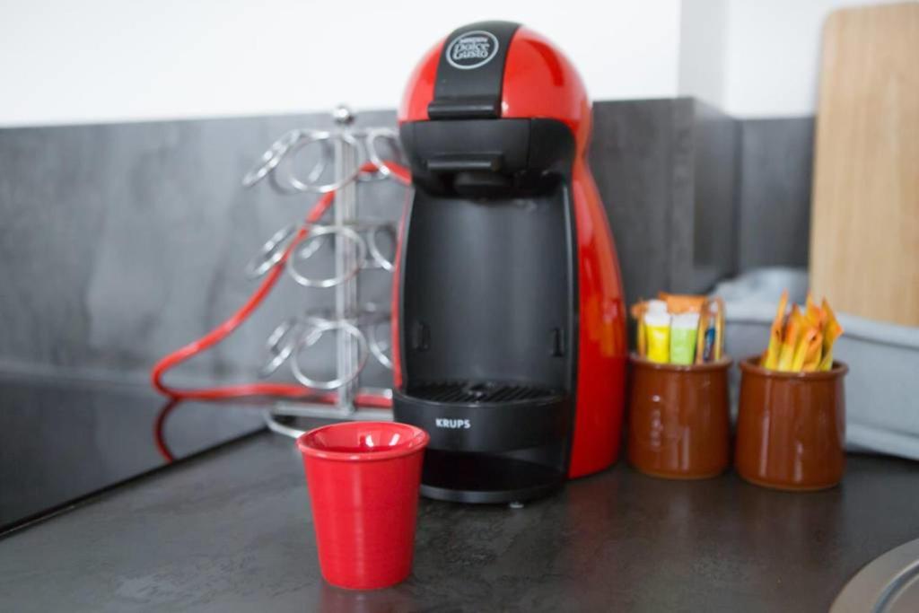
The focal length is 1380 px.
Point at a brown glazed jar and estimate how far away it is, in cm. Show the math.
Position in the image: (792, 427)
Edge pixels: (787, 372), (796, 490)
Size in pixels = √((796 - 787)² + (490 - 372)²) = 118 px
Real size ≈ 7.1 cm
Distance from the camera = focal length · real size / size in pixels = 1380 · 7.1 / 118 = 83.0 cm
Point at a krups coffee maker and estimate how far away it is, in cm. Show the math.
Position in the image: (506, 271)
Edge pixels: (492, 21), (518, 499)
Size in pixels = √((518 - 492)² + (499 - 21)²) = 479 px
Real size ≈ 29.3 cm
Distance from the camera = focal length · real size / size in pixels = 1380 · 29.3 / 479 = 84.4 cm
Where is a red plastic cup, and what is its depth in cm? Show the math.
Position in the image: (365, 499)
Edge pixels: (363, 422), (365, 589)
Size in pixels = √((365 - 363)² + (589 - 422)²) = 167 px
Real size ≈ 8.5 cm
Distance from the camera = focal length · real size / size in pixels = 1380 · 8.5 / 167 = 70.2 cm
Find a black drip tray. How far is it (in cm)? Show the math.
Position in the image: (477, 392)
Edge pixels: (406, 390), (559, 394)
Size in pixels = √((559 - 406)² + (394 - 390)²) = 153 px
Real size ≈ 9.3 cm
Distance from the camera = focal length · real size / size in pixels = 1380 · 9.3 / 153 = 83.9 cm
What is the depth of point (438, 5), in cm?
101.4
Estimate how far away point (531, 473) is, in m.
0.835
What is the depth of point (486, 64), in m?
0.806
